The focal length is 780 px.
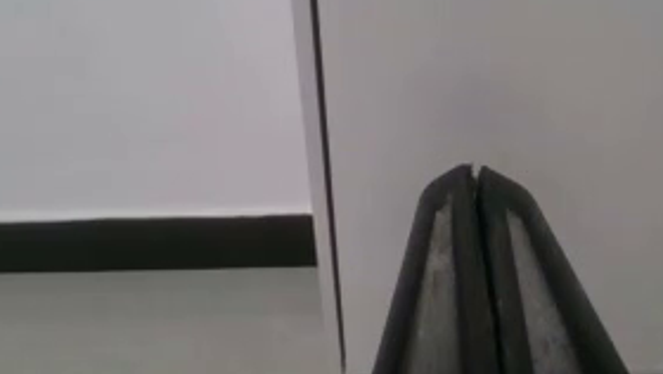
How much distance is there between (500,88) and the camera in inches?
16.68

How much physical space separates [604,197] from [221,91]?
41.4 centimetres

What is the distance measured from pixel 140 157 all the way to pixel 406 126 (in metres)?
0.450

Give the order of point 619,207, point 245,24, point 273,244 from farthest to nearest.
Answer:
point 273,244 > point 245,24 > point 619,207

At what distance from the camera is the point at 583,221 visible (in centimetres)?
48.7

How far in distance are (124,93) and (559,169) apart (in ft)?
1.532

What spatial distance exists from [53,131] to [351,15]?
504mm

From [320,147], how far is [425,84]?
68 mm

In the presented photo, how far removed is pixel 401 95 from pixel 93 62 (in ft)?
1.397

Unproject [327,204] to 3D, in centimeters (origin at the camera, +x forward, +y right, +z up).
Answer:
(46.4, -0.1, -1.1)

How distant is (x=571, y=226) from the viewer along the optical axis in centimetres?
48.9

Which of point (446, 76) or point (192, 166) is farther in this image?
point (192, 166)

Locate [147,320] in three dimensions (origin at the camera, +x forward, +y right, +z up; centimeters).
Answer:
(85.9, -19.6, -14.5)

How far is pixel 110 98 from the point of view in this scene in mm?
781

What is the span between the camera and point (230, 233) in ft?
2.854

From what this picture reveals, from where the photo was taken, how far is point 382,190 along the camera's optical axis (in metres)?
0.466

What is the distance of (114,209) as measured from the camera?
0.864m

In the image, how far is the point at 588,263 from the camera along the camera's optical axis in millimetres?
511

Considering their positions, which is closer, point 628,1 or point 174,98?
point 628,1

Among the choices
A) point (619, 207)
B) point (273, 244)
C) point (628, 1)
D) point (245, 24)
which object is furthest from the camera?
point (273, 244)

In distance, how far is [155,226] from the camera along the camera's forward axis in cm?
86.7

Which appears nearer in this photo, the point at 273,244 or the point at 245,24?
the point at 245,24

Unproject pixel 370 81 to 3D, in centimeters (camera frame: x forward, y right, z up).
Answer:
(41.9, 2.2, 5.6)
